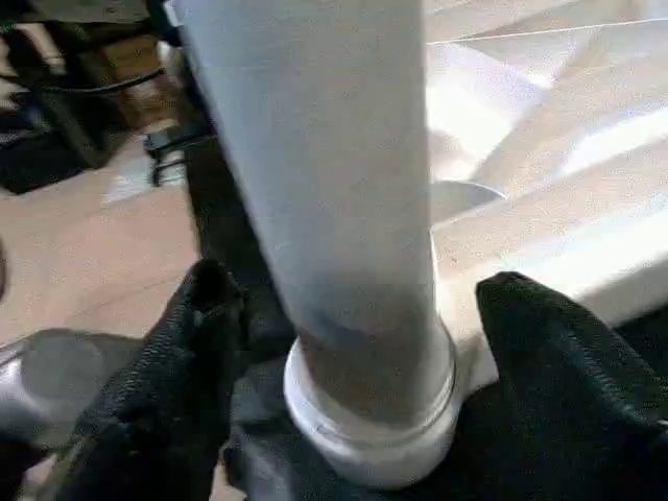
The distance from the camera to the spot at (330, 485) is 181 mm.
